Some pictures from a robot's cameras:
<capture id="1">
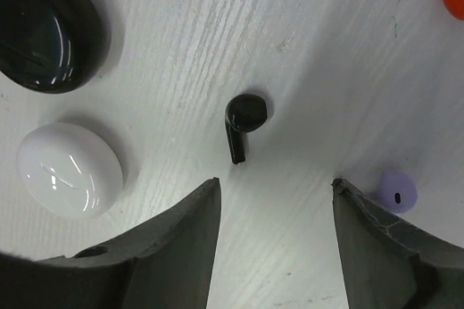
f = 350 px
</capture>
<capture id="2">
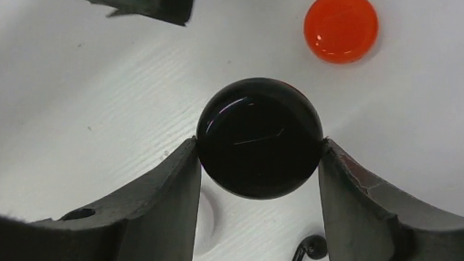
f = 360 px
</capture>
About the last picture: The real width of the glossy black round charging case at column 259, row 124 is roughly 1.8 in.
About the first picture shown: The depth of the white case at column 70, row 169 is 6.1 in.
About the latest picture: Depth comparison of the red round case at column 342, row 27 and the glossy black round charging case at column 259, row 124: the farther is the red round case.
